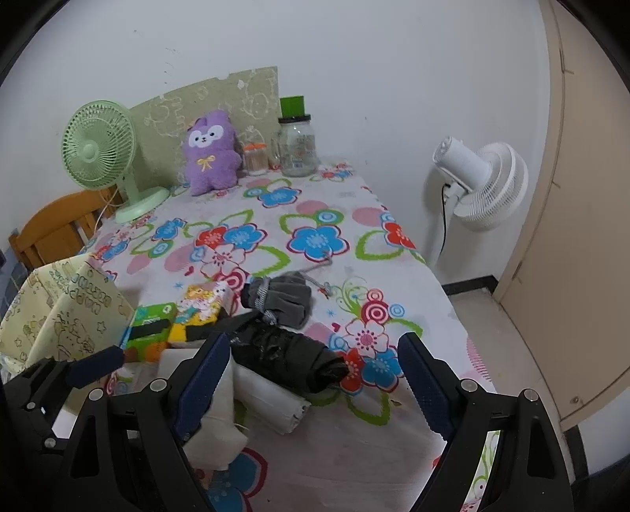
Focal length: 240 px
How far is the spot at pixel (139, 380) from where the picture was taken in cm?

around 16 cm

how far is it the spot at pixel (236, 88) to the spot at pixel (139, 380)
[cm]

around 66 cm

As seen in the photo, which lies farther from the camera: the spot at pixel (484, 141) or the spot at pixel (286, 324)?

the spot at pixel (484, 141)

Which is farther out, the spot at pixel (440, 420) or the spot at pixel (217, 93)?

the spot at pixel (217, 93)

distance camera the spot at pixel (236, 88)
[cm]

around 48 cm

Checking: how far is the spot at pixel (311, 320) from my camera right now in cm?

around 23 cm

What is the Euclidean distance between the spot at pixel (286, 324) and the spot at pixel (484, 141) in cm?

around 90 cm

